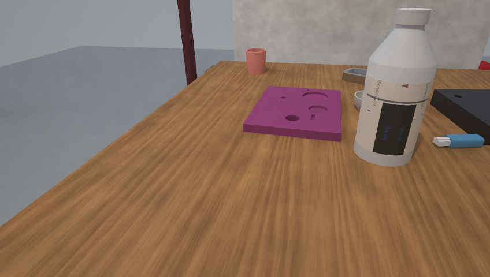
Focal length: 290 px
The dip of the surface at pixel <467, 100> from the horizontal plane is 0°.
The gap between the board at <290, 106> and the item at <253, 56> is 124 millimetres.
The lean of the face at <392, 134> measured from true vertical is 0°.
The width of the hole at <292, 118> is 21 millimetres.
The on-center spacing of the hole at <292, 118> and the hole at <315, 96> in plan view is 105 millimetres.
